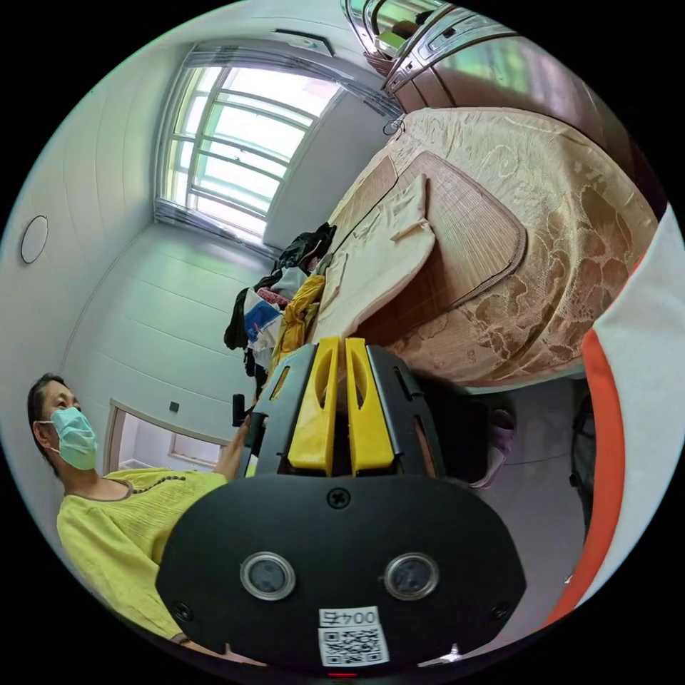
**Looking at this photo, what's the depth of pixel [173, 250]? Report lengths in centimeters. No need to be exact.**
245

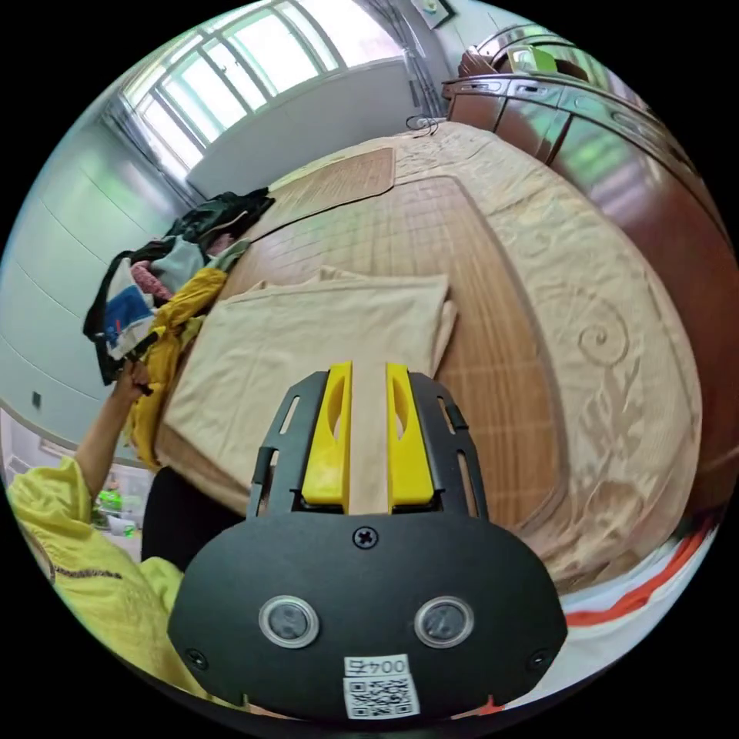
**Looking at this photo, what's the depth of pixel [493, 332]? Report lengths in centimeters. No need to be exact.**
27

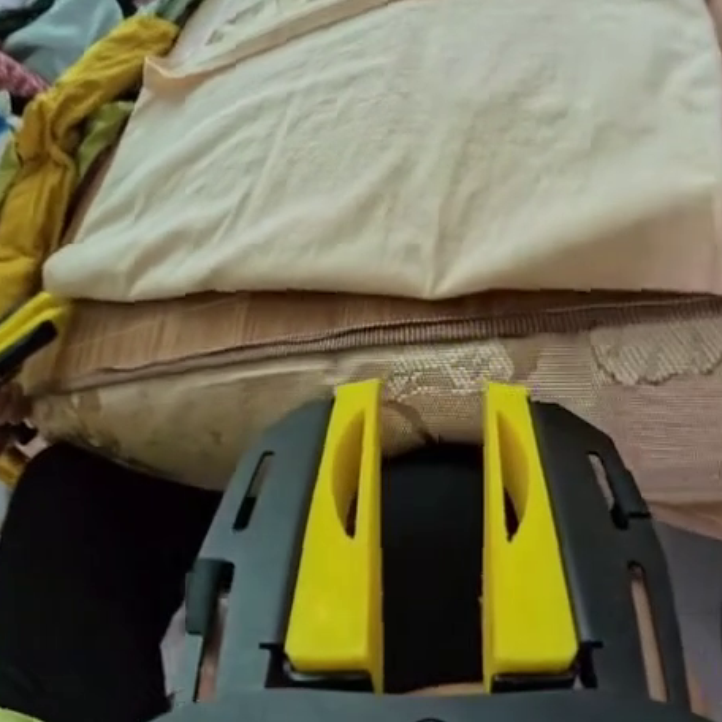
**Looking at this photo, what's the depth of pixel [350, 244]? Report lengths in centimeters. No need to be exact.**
28

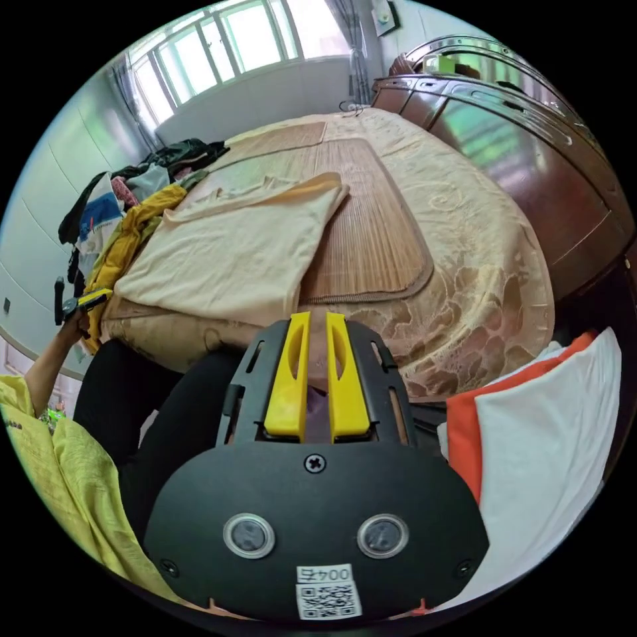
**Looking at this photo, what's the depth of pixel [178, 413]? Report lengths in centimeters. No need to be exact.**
22

